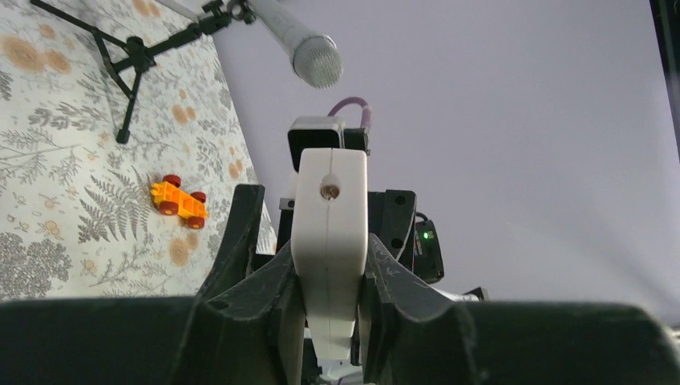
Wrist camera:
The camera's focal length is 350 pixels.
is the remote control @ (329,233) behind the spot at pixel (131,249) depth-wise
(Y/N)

N

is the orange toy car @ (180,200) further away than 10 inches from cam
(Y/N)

Y

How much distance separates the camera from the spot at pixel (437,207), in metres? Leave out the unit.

0.858

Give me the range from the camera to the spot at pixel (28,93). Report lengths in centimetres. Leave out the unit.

38.5

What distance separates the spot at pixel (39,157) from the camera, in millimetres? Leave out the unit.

377

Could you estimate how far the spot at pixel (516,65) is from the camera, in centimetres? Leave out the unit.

77.1

